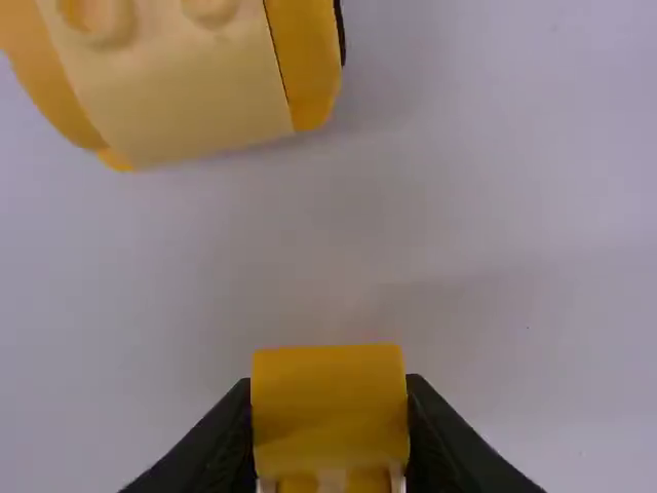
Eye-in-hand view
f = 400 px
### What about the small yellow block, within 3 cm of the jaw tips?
Yep

